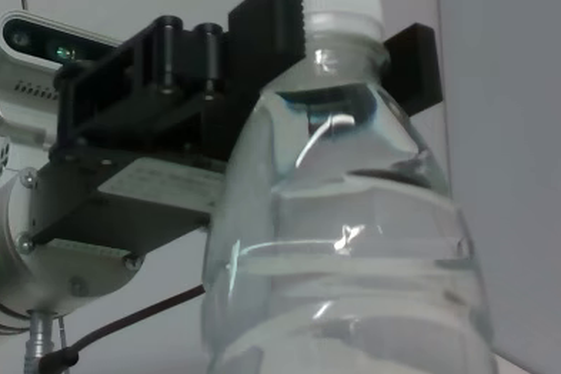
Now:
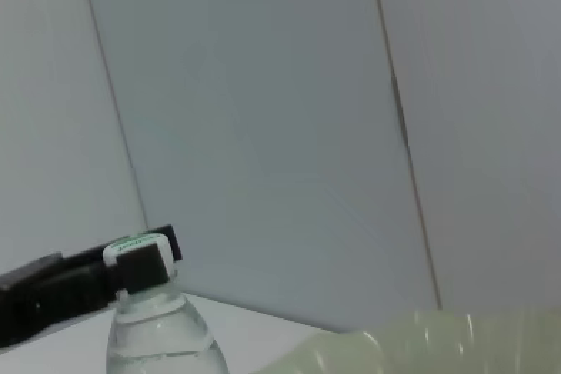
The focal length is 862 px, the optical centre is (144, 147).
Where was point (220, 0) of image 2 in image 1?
out of view
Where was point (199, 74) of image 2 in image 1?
out of view
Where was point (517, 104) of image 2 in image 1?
out of view
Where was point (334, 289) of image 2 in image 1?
out of view
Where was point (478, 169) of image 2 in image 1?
out of view
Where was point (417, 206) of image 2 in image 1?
out of view
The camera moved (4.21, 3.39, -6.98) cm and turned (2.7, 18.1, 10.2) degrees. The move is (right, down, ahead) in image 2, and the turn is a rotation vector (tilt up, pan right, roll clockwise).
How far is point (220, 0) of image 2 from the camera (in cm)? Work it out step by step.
Same point in image 1: out of view, so can't triangulate
Depth ≈ 72.5 cm
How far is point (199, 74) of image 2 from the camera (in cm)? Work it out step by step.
Same point in image 1: out of view, so can't triangulate
Depth ≈ 78.3 cm
